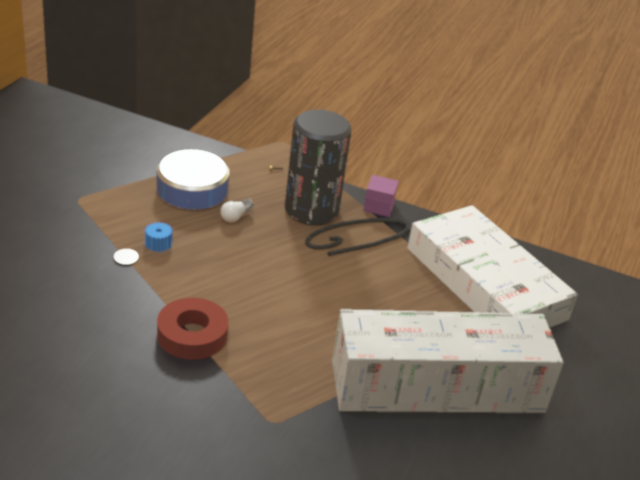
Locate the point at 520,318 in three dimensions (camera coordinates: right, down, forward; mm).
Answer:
(193, 76, 928)

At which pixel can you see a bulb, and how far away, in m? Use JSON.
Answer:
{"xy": [235, 209], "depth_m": 1.102}

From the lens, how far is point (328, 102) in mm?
3078

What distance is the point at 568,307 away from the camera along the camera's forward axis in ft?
3.360

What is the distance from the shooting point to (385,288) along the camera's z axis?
1050 mm

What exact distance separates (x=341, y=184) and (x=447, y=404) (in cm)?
31.6

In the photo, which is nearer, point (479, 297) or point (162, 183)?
point (479, 297)

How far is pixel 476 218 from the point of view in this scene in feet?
3.647

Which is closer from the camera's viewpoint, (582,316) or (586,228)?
(582,316)

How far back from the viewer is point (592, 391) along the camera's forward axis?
37.66 inches

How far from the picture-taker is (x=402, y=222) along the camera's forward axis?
114.7cm

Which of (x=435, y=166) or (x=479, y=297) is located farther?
(x=435, y=166)

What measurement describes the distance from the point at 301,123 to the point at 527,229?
1663mm

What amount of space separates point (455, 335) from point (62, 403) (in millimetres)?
364

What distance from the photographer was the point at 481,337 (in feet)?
2.950

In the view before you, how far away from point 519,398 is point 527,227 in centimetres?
177.6

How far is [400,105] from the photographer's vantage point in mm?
3115

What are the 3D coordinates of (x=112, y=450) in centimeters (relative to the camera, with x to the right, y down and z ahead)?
(-17.9, 18.2, 83.1)
